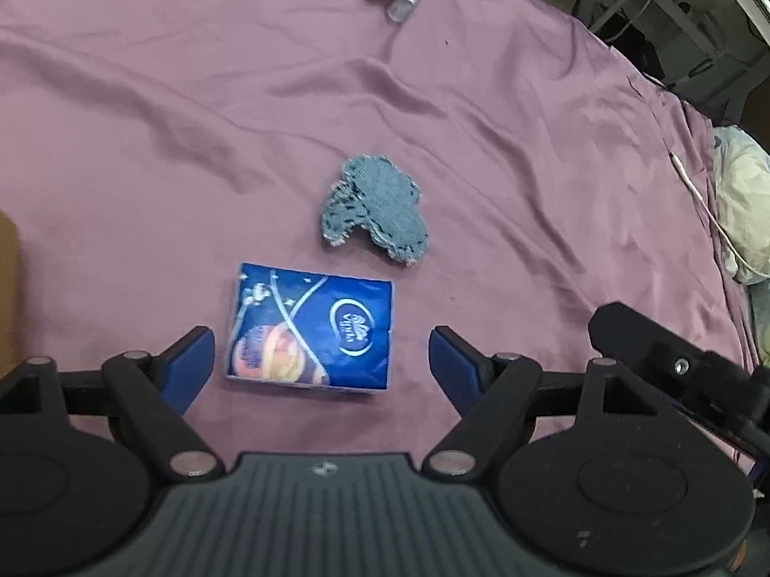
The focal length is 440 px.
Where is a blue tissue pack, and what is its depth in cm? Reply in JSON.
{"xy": [310, 327], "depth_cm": 18.5}
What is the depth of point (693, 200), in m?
0.390
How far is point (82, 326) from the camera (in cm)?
17.8
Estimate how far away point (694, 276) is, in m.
0.326
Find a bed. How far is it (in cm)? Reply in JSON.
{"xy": [149, 69], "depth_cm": 23.8}
